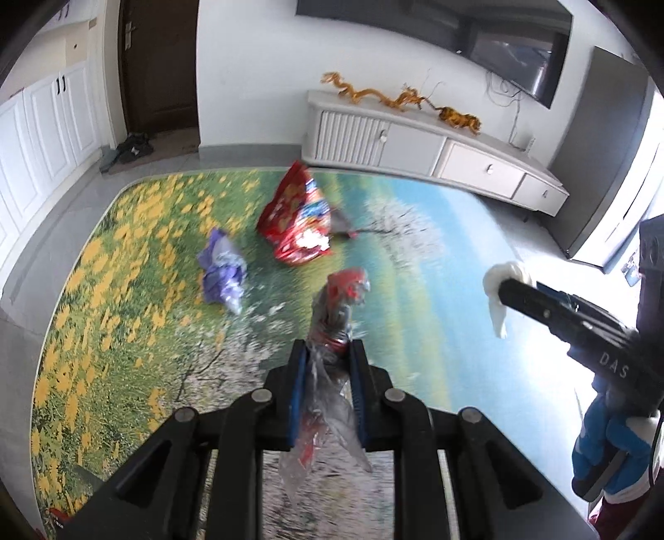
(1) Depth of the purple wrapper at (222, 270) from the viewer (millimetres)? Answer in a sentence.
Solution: In camera coordinates, the purple wrapper at (222, 270) has a depth of 175 mm.
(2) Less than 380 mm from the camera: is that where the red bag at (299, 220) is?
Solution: Yep.
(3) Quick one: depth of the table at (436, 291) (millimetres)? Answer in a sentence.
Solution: Relative to the camera, the table at (436, 291) sits at a depth of 231 mm.
